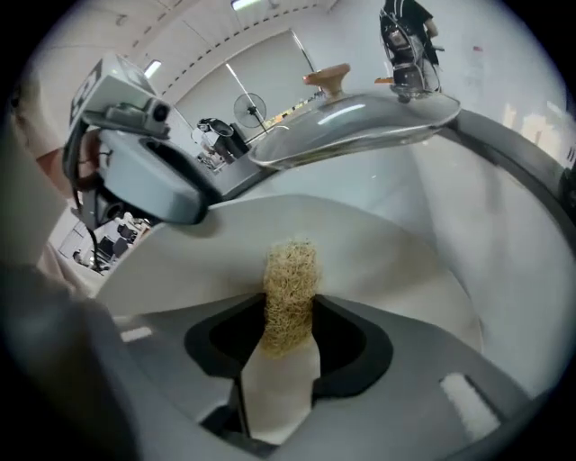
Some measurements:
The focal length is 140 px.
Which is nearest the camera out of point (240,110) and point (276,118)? Point (240,110).
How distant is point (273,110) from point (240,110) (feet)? 3 ft.
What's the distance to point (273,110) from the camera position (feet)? 9 ft.
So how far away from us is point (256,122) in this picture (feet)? 8 ft.
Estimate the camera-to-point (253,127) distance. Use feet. 9 ft.
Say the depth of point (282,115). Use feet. 9 ft.
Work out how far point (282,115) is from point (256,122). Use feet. 3 ft.
